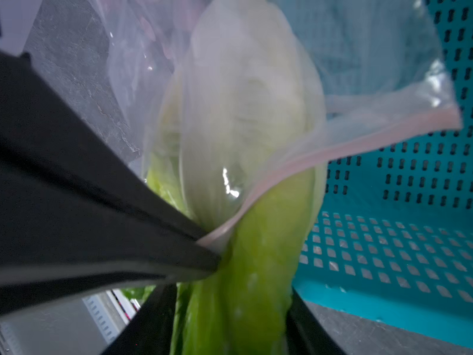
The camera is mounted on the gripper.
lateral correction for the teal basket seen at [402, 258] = right
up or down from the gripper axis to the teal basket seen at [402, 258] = down
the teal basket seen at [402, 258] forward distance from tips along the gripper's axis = 4.9 cm
